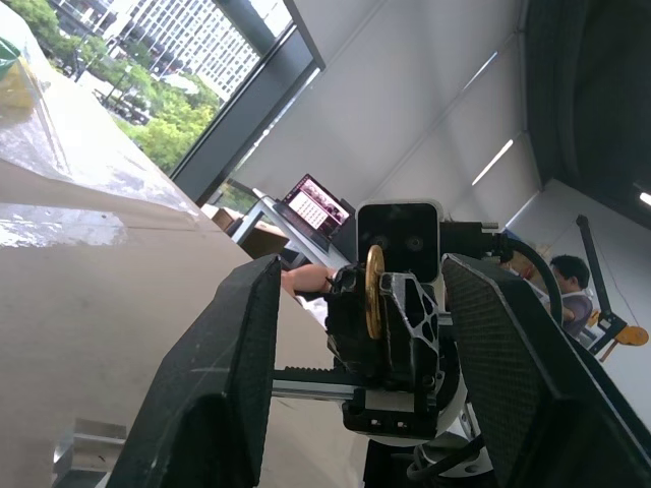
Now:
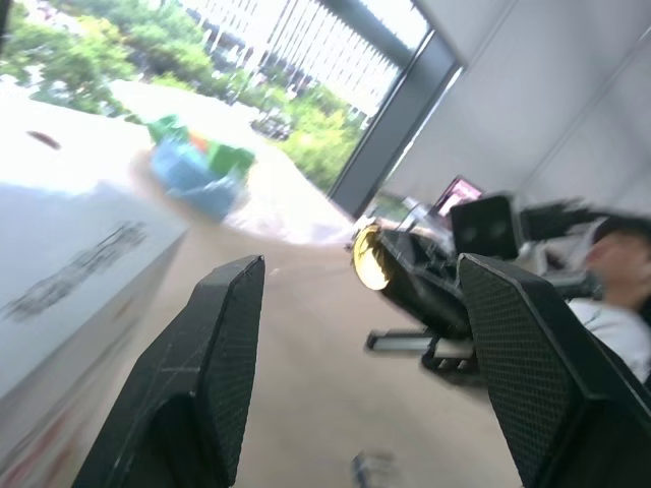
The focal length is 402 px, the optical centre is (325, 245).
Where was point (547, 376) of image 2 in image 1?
on the gripper
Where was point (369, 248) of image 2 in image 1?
moved
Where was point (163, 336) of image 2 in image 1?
on the gripper
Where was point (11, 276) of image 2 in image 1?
out of view
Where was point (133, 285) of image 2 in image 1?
out of view
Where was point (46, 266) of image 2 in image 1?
out of view
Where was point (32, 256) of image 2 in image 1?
out of view
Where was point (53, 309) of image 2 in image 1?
out of view
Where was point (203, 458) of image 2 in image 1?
on the gripper
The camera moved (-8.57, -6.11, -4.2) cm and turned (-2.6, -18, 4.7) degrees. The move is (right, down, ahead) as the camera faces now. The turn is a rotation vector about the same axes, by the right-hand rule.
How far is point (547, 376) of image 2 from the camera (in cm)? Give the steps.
Match in image 1: it moves with the camera, so can't triangulate
Depth by eye ≈ 6.4 cm
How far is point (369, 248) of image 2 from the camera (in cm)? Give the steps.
Match in image 1: it moved, so can't triangulate
Depth by eye ≈ 14.0 cm
